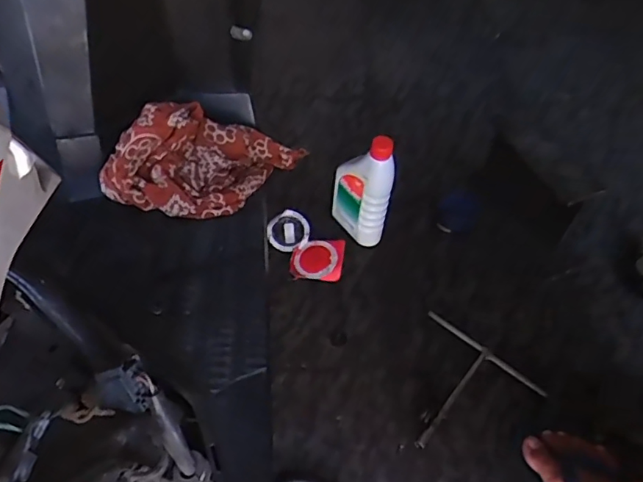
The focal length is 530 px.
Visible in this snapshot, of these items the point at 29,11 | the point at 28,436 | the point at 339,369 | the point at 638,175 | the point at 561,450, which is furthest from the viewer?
the point at 638,175

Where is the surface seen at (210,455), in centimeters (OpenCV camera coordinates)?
(-6.4, 12.4, 30.6)

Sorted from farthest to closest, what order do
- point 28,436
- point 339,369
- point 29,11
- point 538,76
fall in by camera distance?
point 538,76
point 339,369
point 29,11
point 28,436

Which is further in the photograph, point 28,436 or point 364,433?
point 364,433

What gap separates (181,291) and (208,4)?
0.277m

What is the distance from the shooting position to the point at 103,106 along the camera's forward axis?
596 mm

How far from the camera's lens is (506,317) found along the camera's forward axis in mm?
766

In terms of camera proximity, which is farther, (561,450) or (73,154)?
(561,450)

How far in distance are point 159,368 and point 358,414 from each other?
385mm

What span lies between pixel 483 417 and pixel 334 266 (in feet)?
0.947

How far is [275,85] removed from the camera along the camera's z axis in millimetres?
1025

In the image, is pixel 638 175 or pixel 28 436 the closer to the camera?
pixel 28 436

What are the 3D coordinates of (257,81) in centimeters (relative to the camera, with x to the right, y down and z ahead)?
(-12.1, -30.3, 100.2)

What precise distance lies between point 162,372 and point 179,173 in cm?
21.5

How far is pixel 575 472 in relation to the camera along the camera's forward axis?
1.972 feet

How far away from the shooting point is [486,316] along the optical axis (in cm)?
76.2

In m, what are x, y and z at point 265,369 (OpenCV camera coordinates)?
(-0.038, 0.088, 0.359)

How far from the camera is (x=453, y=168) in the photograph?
3.102ft

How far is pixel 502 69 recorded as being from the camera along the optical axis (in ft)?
3.593

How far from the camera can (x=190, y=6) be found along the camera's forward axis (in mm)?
505

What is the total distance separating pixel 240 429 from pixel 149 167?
274 mm

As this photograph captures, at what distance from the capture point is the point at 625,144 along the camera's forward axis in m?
0.974

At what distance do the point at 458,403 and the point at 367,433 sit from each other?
127 millimetres
